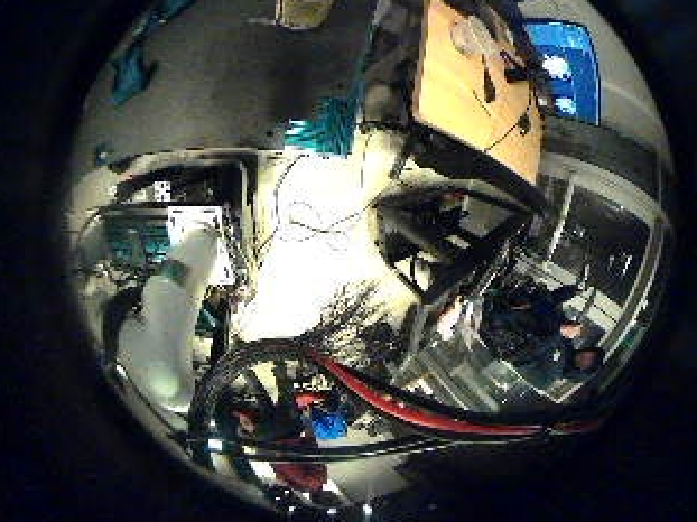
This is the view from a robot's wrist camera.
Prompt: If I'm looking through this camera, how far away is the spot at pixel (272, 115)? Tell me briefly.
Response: Estimated at 16.8 centimeters.

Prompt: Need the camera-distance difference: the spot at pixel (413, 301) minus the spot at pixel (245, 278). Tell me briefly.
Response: The spot at pixel (413, 301) sits 144.1 centimeters further back.

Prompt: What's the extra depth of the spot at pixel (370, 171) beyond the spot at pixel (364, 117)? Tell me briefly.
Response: 24.6 centimeters, approximately.

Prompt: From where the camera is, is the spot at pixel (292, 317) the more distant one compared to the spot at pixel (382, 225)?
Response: yes

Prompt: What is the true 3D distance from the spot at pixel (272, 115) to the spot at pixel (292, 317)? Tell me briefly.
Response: That's roughly 163.5 centimeters.

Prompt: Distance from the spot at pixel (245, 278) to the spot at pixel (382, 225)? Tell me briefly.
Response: Approximately 88.7 centimeters.

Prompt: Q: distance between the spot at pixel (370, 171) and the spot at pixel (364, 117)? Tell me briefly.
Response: My estimate is 38.2 centimeters.

